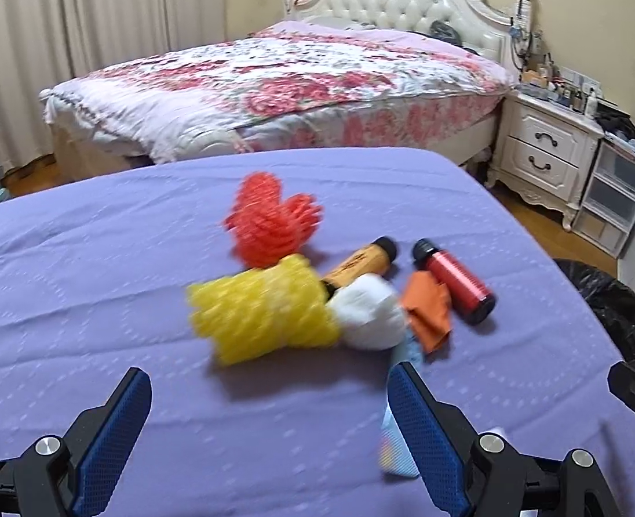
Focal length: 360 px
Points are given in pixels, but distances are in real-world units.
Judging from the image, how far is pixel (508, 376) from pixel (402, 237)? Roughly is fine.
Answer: Approx. 14 cm.
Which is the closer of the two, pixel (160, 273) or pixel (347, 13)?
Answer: Pixel (160, 273).
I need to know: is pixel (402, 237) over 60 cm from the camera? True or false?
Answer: False.
